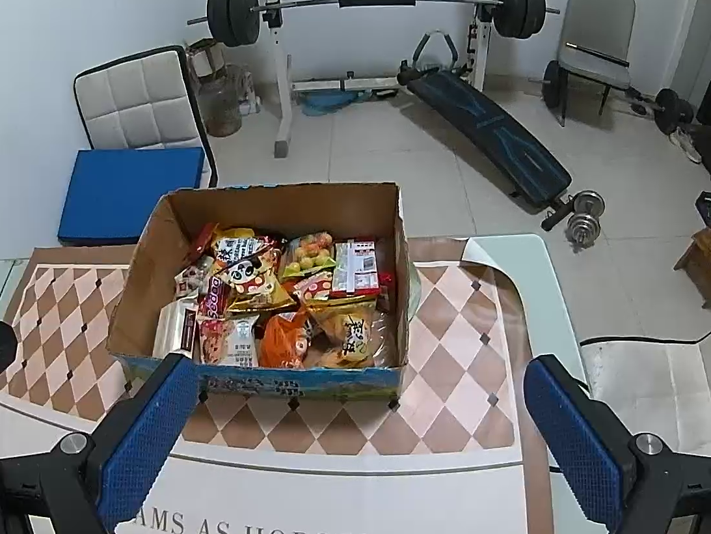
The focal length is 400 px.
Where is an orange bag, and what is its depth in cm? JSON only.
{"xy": [284, 346], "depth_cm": 44.1}
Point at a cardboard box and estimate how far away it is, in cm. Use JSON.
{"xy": [349, 210], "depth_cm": 54.9}
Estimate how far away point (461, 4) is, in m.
1.766
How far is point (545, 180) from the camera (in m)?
1.579
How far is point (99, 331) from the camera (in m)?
0.518
